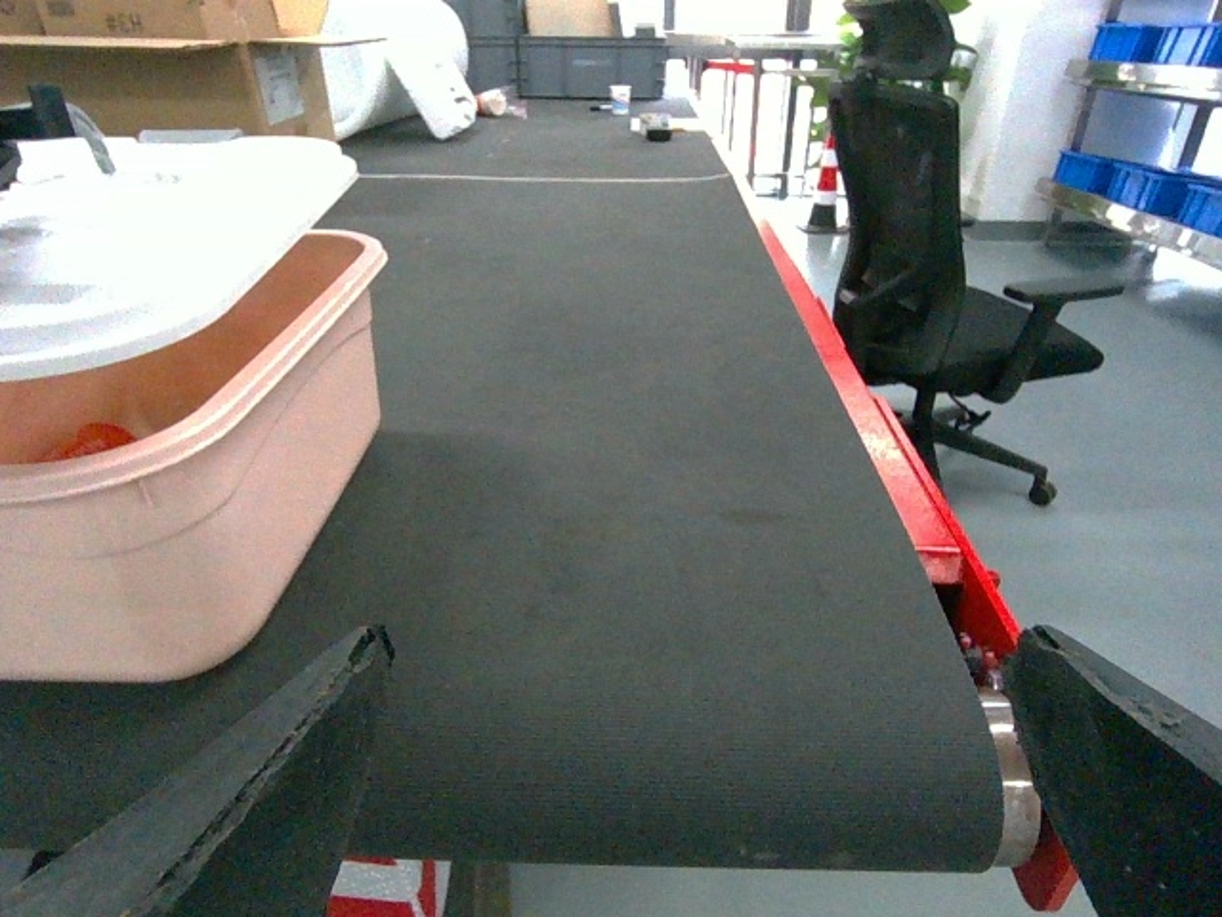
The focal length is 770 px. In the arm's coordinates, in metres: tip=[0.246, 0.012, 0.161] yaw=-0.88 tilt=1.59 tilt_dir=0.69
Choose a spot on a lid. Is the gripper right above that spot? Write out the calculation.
Lid: at (96, 297)
Going straight down, the gripper lands: below the picture
Error right in the picture ≈ -0.210 m
Error up in the picture ≈ 0.203 m
Picture right, in the arm's axes = (cos(yaw), sin(yaw)) = (cos(-0.88), sin(-0.88)) = (0.637, -0.771)
Picture up, in the arm's axes = (-sin(yaw), cos(yaw)) = (0.771, 0.637)
Move = error right × picture right + error up × picture up = -0.210 × (0.637, -0.771) + 0.203 × (0.771, 0.637) = (0.023, 0.291) m
New position = tip + move = (0.246, 0.012) + (0.023, 0.291) = (0.269, 0.303) m
Length of the move = √(0.023² + 0.291²) = 0.292 m
Lined up (within 0.02 m)? 0.292 ≥ 0.02, so no
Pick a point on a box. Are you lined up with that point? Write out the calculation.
Box: at (149, 553)
Going straight down, the gripper lands: below the picture
Error right in the picture ≈ -0.208 m
Error up in the picture ≈ 0.183 m
Picture right, in the arm's axes = (cos(yaw), sin(yaw)) = (cos(-0.88), sin(-0.88)) = (0.637, -0.771)
Picture up, in the arm's axes = (-sin(yaw), cos(yaw)) = (0.771, 0.637)
Move = error right × picture right + error up × picture up = -0.208 × (0.637, -0.771) + 0.183 × (0.771, 0.637) = (0.009, 0.277) m
New position = tip + move = (0.246, 0.012) + (0.009, 0.277) = (0.255, 0.289) m
Length of the move = √(0.009² + 0.277²) = 0.277 m
Lined up (within 0.02 m)? 0.277 ≥ 0.02, so no
